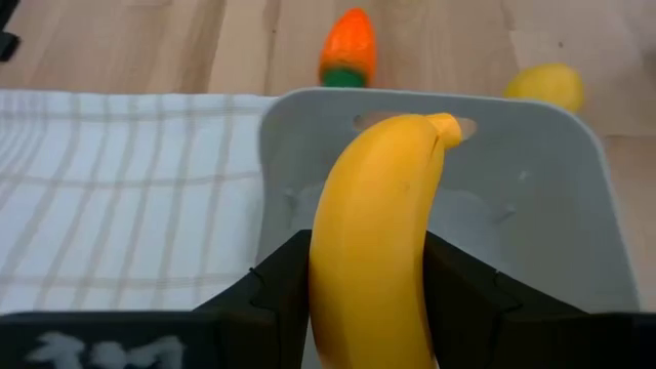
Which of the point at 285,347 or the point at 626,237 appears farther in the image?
the point at 626,237

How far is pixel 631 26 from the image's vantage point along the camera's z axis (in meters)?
0.262

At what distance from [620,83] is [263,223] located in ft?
0.895

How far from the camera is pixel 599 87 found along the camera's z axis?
9.36 inches

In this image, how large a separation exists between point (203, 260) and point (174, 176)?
0.058m

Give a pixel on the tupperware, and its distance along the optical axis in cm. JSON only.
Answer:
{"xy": [533, 195], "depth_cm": 16.3}

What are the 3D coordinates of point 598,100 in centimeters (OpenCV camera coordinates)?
(19.0, -6.1, 23.3)

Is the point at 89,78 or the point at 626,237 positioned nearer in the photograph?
the point at 626,237

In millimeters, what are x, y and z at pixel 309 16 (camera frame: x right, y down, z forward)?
(-17, -139, 272)

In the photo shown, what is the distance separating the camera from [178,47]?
0.850 feet

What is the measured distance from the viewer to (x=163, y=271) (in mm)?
178

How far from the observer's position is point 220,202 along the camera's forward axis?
193mm

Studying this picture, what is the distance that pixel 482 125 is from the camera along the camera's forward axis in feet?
0.486

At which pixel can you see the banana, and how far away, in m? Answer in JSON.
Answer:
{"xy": [381, 226], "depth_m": 0.076}

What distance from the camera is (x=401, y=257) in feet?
0.250

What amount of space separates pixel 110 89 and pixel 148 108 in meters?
0.051

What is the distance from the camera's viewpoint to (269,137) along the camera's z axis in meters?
0.144

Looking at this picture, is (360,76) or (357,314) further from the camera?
(360,76)

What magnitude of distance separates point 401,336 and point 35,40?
35.0cm
